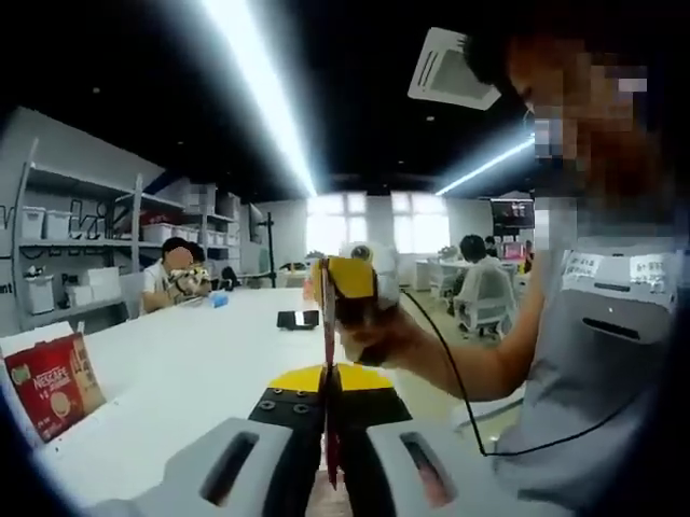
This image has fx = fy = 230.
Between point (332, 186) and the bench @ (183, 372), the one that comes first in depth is the bench @ (183, 372).
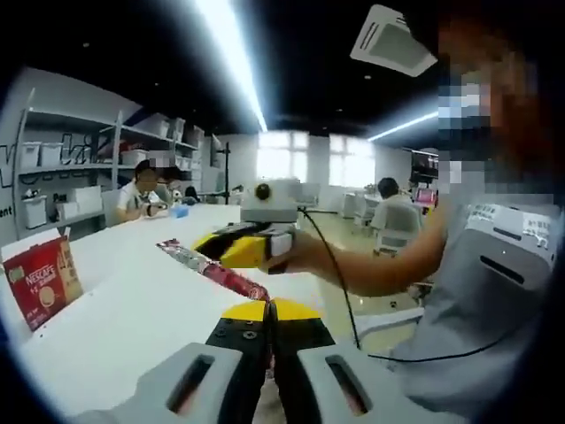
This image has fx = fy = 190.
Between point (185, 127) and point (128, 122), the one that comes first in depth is point (128, 122).
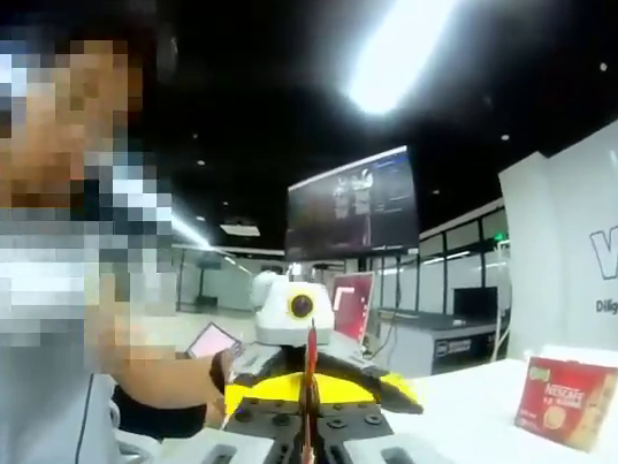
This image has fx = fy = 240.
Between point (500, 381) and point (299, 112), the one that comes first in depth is point (500, 381).
